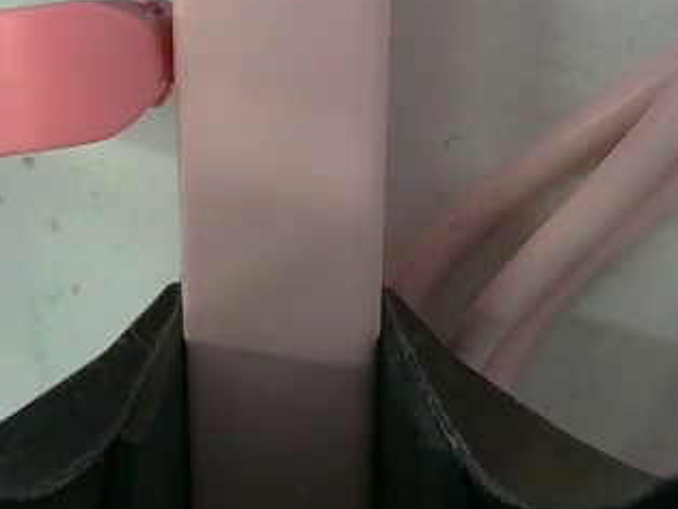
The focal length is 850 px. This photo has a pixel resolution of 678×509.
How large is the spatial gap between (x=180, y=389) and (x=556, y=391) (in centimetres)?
7.1

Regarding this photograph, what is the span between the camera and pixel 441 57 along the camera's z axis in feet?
0.468

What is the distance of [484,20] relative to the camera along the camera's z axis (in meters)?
0.138

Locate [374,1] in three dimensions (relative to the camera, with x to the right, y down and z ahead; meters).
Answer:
(0.004, -0.031, 0.104)

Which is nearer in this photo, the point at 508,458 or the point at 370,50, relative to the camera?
the point at 508,458

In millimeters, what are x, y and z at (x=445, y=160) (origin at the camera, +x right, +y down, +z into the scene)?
(18, -16, 148)

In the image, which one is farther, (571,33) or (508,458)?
(571,33)

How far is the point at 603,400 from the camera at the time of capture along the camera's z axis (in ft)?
0.491

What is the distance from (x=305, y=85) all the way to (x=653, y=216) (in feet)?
0.209

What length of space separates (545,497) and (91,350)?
0.512ft

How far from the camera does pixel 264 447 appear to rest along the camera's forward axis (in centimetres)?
11.9

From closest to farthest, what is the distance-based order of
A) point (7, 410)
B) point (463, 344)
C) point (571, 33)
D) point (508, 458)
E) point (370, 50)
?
point (508, 458), point (370, 50), point (571, 33), point (463, 344), point (7, 410)

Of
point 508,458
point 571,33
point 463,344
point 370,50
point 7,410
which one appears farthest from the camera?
point 7,410

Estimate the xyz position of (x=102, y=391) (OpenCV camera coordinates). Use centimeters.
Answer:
(-2.7, 1.6, 9.6)

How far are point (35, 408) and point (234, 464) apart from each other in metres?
0.036

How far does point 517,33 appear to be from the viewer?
0.447 ft

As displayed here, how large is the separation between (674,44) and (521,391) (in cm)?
6.5

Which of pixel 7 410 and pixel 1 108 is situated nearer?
pixel 1 108

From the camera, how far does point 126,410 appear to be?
0.091m

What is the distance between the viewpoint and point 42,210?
0.195 m

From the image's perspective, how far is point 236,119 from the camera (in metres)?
0.107

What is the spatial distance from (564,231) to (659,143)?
0.068 ft

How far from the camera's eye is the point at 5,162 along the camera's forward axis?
7.69 inches
